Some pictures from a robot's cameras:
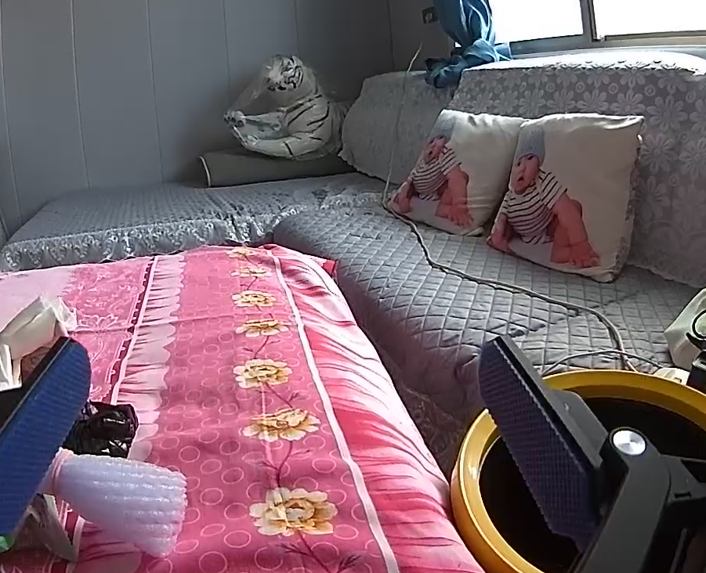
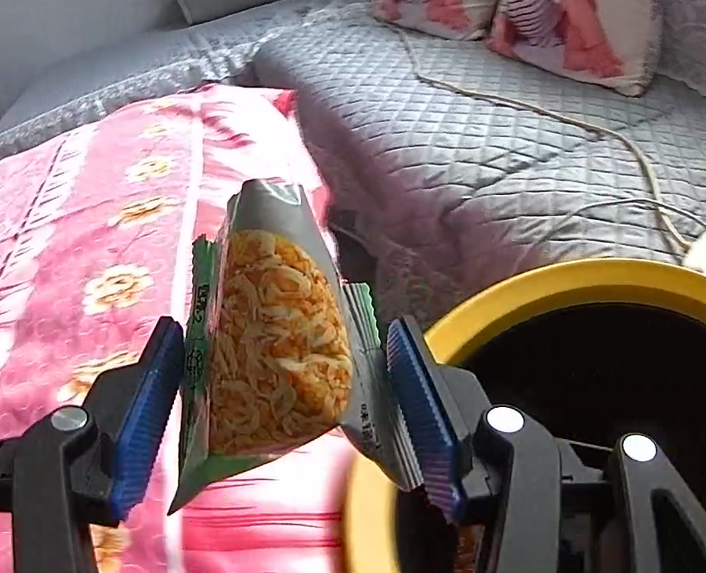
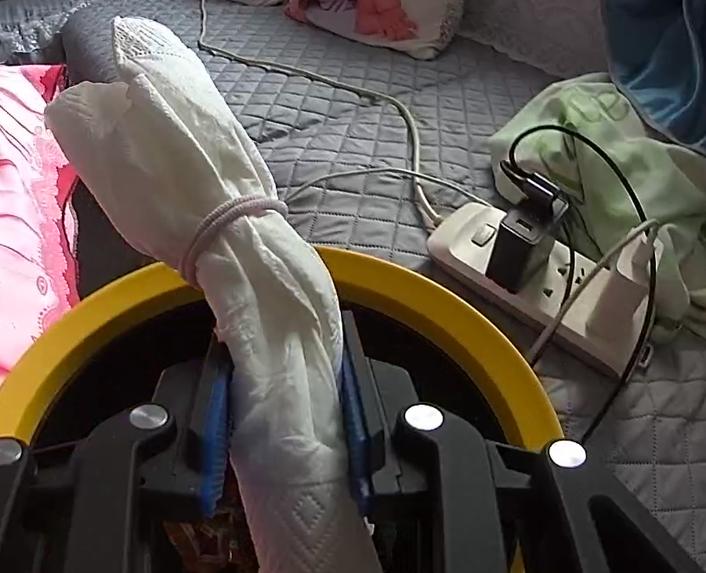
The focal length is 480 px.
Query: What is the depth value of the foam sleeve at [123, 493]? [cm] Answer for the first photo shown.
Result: 22.8 cm
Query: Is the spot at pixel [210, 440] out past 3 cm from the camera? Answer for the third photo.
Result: Yes
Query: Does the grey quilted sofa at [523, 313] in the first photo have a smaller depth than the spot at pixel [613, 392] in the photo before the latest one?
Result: No
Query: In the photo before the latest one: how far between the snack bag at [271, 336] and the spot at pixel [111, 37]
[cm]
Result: 236.0 cm
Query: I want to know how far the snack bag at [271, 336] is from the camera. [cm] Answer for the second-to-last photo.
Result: 9.5 cm
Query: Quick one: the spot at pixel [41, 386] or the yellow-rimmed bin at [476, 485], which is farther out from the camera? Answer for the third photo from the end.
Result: The yellow-rimmed bin at [476, 485]
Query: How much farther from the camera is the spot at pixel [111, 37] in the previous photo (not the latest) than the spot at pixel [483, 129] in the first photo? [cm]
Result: 50.7 cm
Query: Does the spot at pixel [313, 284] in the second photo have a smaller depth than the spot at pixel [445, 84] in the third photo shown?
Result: Yes
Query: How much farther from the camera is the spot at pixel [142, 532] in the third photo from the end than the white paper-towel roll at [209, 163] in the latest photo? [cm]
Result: 11.1 cm
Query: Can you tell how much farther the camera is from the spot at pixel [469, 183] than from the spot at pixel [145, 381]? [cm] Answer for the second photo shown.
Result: 46.0 cm
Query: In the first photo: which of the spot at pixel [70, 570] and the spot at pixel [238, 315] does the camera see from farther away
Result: The spot at pixel [238, 315]
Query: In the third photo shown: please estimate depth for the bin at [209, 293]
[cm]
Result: 10.6 cm
